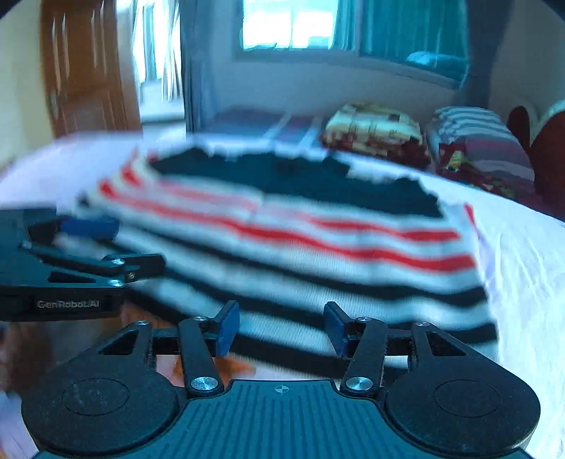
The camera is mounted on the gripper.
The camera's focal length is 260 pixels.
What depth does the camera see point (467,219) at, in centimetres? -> 28.9 centimetres.
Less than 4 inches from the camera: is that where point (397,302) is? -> No.
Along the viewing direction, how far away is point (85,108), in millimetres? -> 1487 millimetres.
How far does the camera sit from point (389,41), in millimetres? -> 1258 millimetres.
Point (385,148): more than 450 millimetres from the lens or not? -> Yes.
